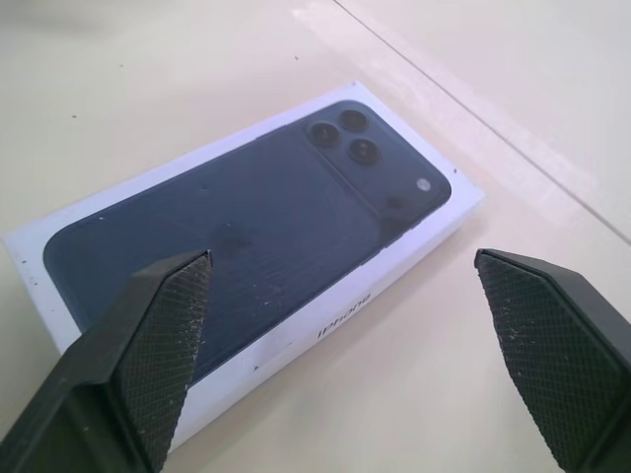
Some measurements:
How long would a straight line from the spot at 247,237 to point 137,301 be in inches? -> 3.4 inches
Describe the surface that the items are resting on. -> It is a smooth, pale cream surface with a thin dark seam running across it.
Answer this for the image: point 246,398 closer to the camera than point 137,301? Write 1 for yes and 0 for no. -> 0
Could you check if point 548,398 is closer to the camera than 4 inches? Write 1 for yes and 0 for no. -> 1
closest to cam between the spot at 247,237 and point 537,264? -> point 537,264
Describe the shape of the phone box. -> flat and rectangular
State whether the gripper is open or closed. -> open
